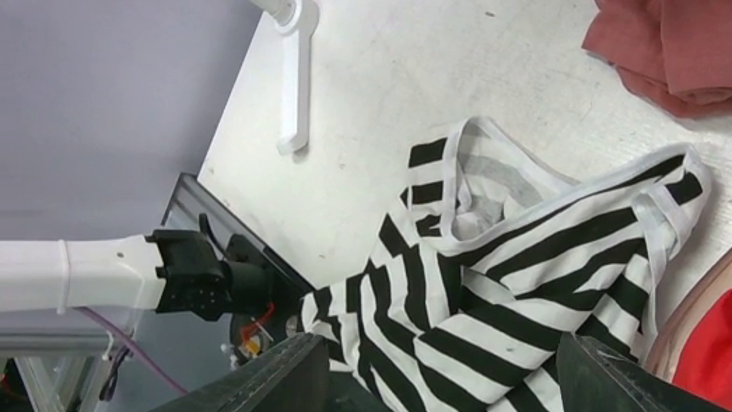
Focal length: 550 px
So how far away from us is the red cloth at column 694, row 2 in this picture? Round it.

Around 36 centimetres

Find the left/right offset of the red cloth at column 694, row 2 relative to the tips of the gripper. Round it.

17 centimetres right

